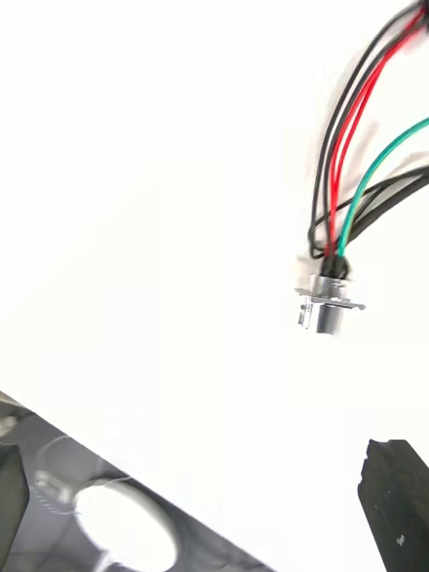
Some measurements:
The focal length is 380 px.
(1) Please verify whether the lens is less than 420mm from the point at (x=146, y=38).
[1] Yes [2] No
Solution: 1
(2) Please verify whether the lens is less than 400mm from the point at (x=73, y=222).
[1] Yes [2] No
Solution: 1
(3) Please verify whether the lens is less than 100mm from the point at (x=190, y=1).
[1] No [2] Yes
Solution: 1
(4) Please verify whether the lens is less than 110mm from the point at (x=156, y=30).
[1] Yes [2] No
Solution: 2
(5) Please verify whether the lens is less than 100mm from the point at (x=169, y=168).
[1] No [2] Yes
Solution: 1
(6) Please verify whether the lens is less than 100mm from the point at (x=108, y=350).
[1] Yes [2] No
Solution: 2
